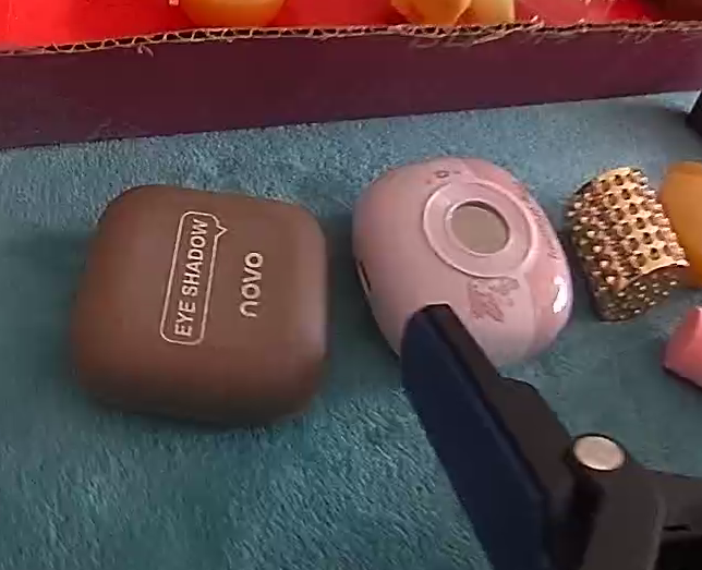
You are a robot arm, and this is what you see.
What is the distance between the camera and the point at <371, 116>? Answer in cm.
Around 18.3 cm.
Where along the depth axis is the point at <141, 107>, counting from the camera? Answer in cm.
Around 14.7 cm.
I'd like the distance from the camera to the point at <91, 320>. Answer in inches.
Around 4.6 in.
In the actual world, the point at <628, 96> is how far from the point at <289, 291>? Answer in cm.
Around 16.0 cm.
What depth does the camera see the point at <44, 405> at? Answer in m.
Around 0.120 m.
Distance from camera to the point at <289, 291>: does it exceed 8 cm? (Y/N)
Y.
